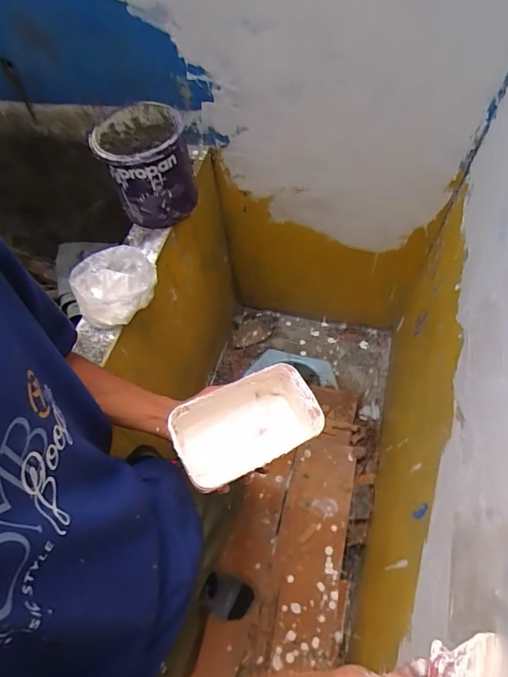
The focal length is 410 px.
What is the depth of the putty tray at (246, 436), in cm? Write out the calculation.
Opposite edges: (178, 457), (311, 390)
Real size ≈ 20.0 cm
Size in pixels = √((311 - 178)² + (457 - 390)²) = 149 px
Depth = focal length × real size / size in pixels = 410 × 20.0 / 149 = 55.0 cm
